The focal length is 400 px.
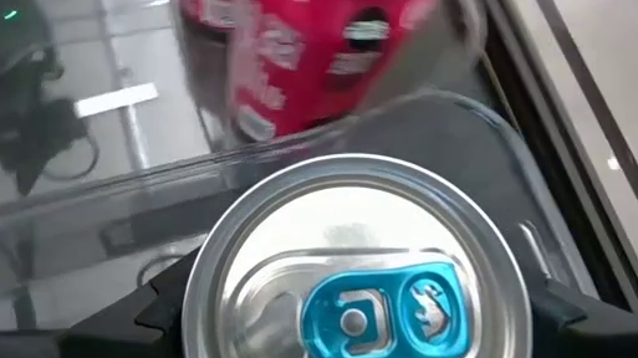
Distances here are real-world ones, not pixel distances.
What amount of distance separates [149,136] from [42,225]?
6.9cm

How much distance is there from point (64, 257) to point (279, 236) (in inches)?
6.44

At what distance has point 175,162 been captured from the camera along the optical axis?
214 mm

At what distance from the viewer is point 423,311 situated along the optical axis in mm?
72

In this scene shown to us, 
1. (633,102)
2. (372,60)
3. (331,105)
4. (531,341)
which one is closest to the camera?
(531,341)

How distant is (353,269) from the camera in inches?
2.97

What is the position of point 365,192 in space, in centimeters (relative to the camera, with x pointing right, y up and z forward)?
(0.9, -0.3, 8.0)

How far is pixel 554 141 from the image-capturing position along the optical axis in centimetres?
25.9

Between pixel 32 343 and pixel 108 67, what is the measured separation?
22.3 centimetres

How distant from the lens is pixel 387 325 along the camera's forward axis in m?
0.071

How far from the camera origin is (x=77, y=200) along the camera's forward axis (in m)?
0.196

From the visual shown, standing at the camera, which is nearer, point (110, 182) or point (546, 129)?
point (110, 182)

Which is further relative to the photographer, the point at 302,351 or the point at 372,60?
the point at 372,60

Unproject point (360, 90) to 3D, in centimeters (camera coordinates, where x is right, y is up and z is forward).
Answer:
(1.6, 3.6, 16.5)

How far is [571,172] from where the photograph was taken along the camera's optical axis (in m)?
0.257

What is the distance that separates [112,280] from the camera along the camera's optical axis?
190mm

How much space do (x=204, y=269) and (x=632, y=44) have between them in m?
1.398

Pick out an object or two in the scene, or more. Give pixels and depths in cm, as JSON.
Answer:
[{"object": "can", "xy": [346, 280], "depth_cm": 7.2}]
